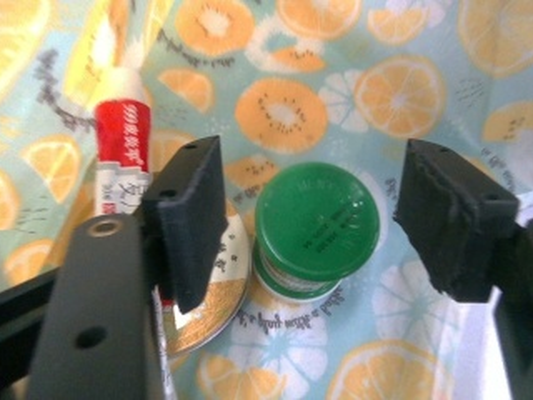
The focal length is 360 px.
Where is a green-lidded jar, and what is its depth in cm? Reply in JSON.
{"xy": [313, 239], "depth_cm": 11.2}
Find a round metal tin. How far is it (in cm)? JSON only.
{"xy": [210, 314], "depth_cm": 12.9}
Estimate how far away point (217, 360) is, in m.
0.14
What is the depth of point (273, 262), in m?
0.11
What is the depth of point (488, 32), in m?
0.17
